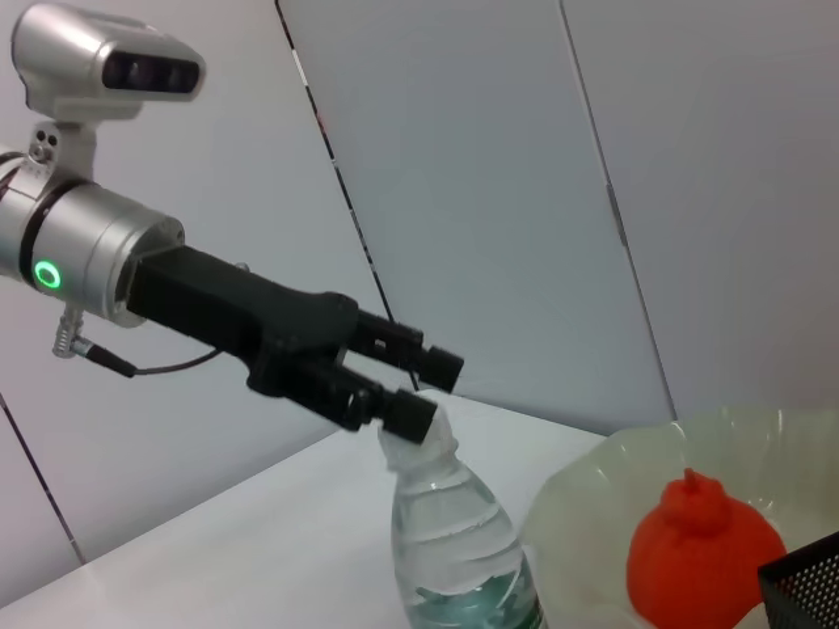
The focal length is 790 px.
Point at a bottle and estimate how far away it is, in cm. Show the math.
Position in the image: (451, 551)
Edge pixels: (391, 545), (506, 513)
Apparent span = sqrt((506 - 391)^2 + (545 - 513)^2) = 119 px
Physical span: about 5.3 cm
Distance from the camera = focal length * physical span / apparent span = 790 * 5.3 / 119 = 35.2 cm
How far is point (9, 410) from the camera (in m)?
0.78
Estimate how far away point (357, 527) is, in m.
0.67
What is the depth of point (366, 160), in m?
0.84
